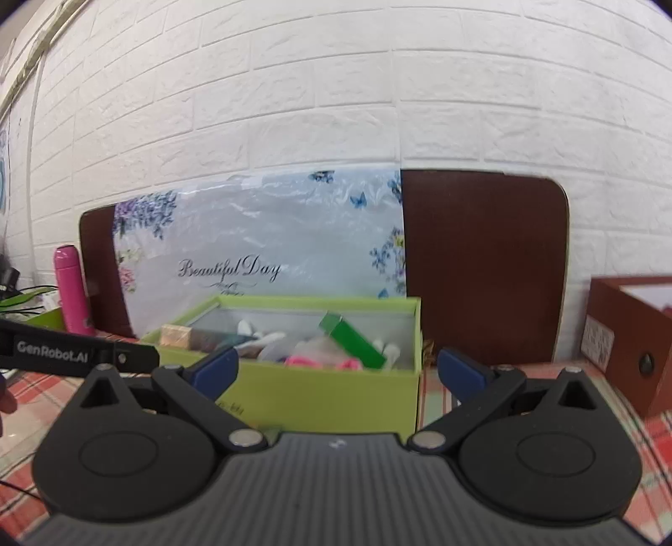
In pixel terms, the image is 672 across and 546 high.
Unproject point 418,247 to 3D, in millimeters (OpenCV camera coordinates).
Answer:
(95, -28, 351)

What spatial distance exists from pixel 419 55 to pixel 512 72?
0.412 feet

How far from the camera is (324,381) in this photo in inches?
8.85

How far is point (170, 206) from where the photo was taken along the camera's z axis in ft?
1.36

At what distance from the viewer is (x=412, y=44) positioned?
1.040 ft

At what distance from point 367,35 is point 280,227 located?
0.938ft

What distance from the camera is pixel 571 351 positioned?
34.6 cm

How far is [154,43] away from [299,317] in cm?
56.4

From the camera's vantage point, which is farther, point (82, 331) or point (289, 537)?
point (82, 331)

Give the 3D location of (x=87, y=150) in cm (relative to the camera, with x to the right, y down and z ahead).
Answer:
(-53.3, -25.9, 47.2)

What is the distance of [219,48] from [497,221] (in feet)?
1.55

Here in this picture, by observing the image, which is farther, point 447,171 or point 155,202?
point 155,202

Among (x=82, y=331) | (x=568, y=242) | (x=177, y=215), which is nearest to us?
(x=568, y=242)

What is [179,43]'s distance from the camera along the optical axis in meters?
0.38

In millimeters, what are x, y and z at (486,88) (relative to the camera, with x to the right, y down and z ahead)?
(189, -230, 310)

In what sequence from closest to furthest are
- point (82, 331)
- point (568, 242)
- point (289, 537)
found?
point (289, 537) < point (568, 242) < point (82, 331)

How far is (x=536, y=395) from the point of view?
0.07 meters

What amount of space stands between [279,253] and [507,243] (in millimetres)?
279

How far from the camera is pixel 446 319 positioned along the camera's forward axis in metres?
0.36

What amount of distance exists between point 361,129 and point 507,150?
0.18 meters

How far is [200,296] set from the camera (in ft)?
1.42

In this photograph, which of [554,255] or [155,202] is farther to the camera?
[155,202]

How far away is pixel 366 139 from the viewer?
361 mm
